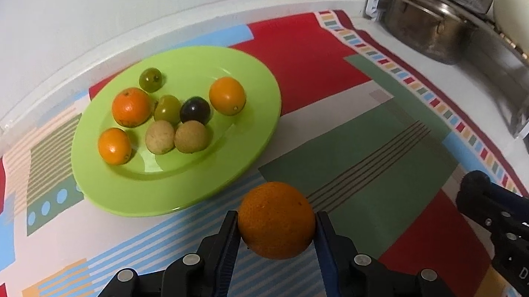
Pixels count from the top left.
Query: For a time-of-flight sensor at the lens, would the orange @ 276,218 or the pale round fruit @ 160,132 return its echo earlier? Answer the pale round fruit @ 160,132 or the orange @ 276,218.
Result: the orange
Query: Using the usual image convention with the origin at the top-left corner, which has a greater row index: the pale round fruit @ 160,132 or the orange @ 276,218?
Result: the orange
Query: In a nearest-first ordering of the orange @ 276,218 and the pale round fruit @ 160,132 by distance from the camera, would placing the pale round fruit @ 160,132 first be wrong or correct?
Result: wrong
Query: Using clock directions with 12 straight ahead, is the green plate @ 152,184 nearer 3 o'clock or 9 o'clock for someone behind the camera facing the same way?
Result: 9 o'clock
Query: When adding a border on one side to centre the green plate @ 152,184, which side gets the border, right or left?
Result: left
